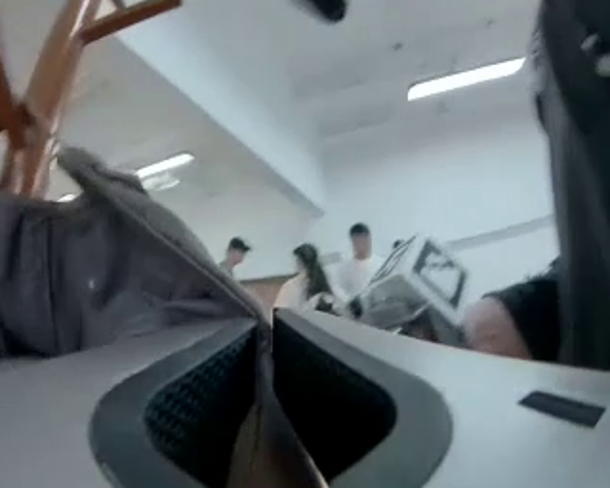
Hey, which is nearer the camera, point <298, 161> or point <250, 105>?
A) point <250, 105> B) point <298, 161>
A
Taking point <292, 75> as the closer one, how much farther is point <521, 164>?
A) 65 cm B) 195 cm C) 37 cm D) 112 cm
A
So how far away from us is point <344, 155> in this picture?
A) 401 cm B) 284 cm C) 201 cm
A
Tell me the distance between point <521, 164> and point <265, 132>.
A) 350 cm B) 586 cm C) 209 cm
A
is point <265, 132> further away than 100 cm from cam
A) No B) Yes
B
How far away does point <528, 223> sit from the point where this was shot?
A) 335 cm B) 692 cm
A
